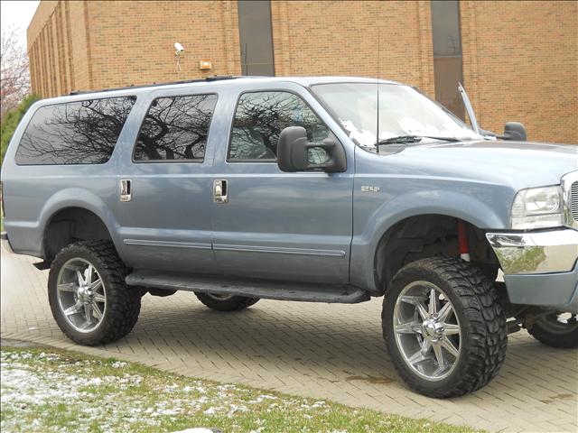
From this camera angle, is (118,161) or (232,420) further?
(118,161)

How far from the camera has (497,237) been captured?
5590 mm

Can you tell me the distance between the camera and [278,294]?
267 inches

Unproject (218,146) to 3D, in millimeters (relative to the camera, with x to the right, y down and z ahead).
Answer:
(-558, -551, 7172)

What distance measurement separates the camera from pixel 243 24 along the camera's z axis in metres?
29.1

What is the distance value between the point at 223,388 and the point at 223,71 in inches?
896

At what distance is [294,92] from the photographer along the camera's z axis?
6871 mm

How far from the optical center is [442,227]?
646 centimetres

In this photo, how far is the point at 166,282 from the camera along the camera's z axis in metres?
7.53

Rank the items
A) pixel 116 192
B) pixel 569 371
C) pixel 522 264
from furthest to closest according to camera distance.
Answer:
pixel 116 192 → pixel 569 371 → pixel 522 264

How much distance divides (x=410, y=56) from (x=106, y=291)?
23.5m

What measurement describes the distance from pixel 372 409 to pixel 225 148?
2428 mm

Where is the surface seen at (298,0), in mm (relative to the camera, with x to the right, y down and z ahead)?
(302, -6895, 29031)

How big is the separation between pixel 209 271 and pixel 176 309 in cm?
286

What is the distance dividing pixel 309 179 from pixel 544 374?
221 centimetres

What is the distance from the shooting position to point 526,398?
5.98 metres

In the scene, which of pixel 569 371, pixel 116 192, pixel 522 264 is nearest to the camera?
pixel 522 264

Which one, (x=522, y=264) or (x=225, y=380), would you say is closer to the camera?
(x=522, y=264)

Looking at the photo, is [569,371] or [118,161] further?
[118,161]

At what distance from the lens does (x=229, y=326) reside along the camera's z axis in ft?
29.4

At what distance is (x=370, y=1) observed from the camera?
29438mm

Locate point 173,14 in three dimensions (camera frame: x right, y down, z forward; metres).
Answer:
(-3.52, -6.17, 27.86)

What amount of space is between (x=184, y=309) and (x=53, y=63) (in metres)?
31.3
